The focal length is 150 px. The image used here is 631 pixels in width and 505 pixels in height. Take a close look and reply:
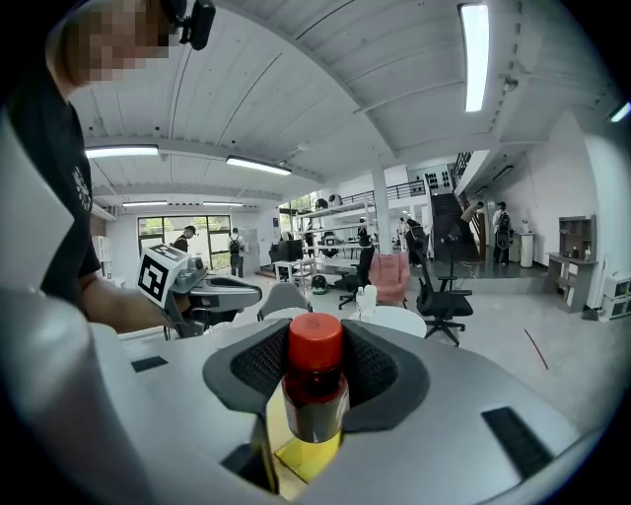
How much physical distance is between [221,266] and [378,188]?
5707 millimetres

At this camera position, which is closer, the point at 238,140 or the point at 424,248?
the point at 424,248

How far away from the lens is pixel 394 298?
2024 mm

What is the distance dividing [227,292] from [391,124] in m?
2.839

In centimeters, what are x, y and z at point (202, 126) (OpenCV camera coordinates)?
(-154.4, -166.2, 140.1)

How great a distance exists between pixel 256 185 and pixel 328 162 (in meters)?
2.193

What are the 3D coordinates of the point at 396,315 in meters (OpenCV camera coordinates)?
(0.564, 0.465, 0.921)

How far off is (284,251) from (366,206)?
6.507 ft

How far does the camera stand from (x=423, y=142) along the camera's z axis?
2.110 meters

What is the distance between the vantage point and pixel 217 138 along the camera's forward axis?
1738 millimetres

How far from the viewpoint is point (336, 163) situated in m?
3.104

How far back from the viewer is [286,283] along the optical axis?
1.549 metres

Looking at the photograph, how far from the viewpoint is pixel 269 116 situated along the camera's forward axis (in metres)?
1.554

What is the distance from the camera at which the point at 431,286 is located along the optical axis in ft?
4.129

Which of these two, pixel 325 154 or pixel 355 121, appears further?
pixel 325 154

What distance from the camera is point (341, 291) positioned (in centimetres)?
318.1

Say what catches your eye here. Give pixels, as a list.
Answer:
- red cap (315,341)

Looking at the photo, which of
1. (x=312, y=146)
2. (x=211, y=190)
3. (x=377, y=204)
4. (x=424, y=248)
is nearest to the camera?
(x=424, y=248)
